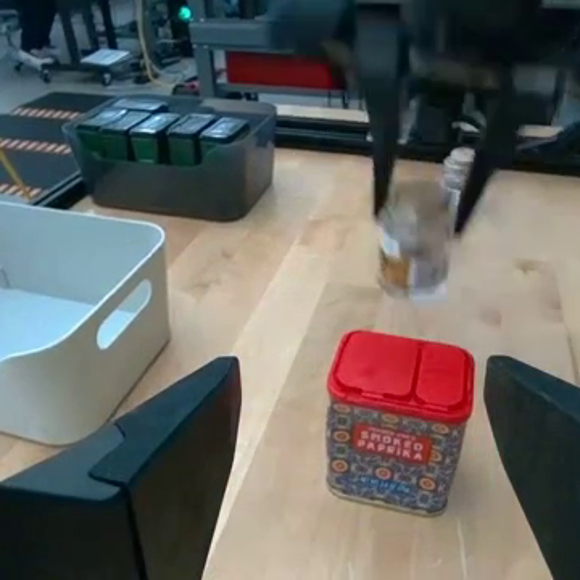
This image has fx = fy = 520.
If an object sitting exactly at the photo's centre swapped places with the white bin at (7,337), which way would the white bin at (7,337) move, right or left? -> Right
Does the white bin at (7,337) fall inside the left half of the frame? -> Yes
